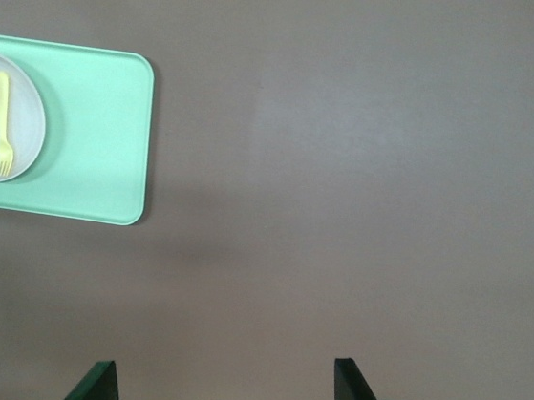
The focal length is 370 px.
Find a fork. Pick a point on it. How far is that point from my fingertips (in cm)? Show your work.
Where the fingertips would meet: at (226, 365), depth: about 16.4 cm
Fork: at (5, 150), depth: about 58.6 cm
Forward = object depth - fingertip depth = 58.6 - 16.4 = 42.2 cm
Right of the fingertips: about -38.2 cm
Down from the fingertips: about -18.8 cm
Distance = sqrt(forward^2 + right^2 + down^2) = sqrt(42.2^2 + (-38.2)^2 + (-18.8)^2) = 59.9 cm
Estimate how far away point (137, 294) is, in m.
0.64
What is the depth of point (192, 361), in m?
0.66
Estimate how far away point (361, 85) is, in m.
0.55
